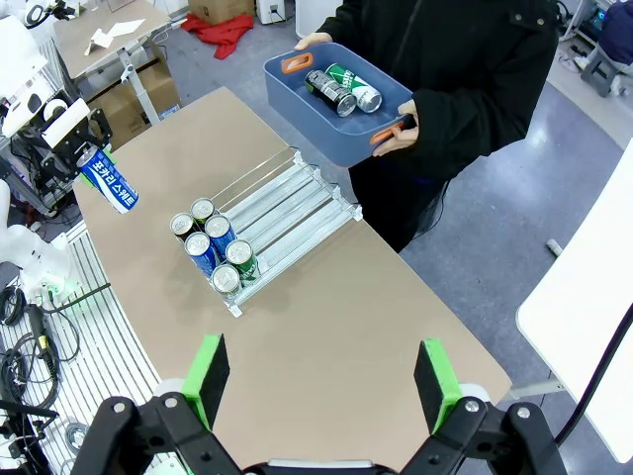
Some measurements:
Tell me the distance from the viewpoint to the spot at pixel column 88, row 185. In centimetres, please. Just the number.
91.6
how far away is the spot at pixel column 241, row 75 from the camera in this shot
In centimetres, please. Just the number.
236.5
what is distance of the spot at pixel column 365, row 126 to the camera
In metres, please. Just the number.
0.689
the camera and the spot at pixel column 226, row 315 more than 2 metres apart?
No.
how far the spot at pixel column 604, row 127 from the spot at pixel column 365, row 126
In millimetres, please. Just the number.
3032
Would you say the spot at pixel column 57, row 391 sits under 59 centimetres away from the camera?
No.
